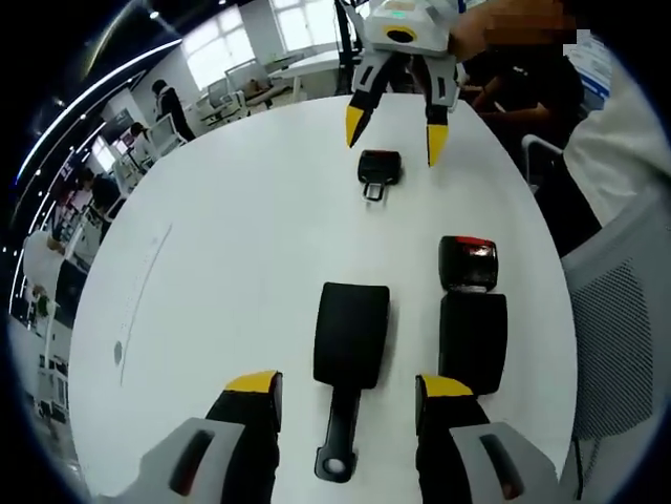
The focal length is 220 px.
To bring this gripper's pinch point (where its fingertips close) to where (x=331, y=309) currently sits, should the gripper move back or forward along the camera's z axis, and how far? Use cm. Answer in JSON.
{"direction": "forward", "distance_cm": 3.9}

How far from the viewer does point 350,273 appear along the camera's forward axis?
196 mm

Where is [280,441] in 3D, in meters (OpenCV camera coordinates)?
(-0.050, 0.140, 0.132)

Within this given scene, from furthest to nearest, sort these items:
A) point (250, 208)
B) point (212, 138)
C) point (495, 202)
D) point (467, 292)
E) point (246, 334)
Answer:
point (212, 138)
point (250, 208)
point (495, 202)
point (246, 334)
point (467, 292)

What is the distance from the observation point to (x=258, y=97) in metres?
1.89

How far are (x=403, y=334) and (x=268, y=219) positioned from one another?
19.2 centimetres

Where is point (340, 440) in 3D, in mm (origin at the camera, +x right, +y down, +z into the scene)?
(-2, 125, 124)

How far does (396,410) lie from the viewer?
13.4 centimetres

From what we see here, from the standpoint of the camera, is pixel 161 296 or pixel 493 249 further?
pixel 161 296

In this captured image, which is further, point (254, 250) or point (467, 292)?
point (254, 250)

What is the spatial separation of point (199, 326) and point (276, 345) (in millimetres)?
97

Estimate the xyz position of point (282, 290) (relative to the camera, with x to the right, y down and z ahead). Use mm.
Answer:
(-56, 22, 199)

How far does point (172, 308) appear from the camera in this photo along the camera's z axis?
0.695ft

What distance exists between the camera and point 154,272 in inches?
9.91

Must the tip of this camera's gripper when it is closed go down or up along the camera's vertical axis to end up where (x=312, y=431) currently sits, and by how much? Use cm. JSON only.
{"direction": "down", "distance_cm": 6.7}

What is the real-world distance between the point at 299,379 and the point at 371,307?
8.2 centimetres

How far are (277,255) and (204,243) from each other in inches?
4.86

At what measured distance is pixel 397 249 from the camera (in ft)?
0.66

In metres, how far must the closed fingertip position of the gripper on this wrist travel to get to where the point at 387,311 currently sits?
0.06

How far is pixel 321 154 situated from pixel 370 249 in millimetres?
189

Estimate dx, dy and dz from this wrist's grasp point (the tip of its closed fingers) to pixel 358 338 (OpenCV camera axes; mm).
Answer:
(7, -10, 28)

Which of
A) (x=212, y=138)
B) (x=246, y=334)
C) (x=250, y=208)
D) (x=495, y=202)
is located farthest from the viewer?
(x=212, y=138)

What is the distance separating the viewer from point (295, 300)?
191 millimetres

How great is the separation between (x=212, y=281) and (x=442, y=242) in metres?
0.24

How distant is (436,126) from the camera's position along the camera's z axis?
0.568 feet

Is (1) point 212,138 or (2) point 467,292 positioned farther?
(1) point 212,138

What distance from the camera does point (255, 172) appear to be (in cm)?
31.2
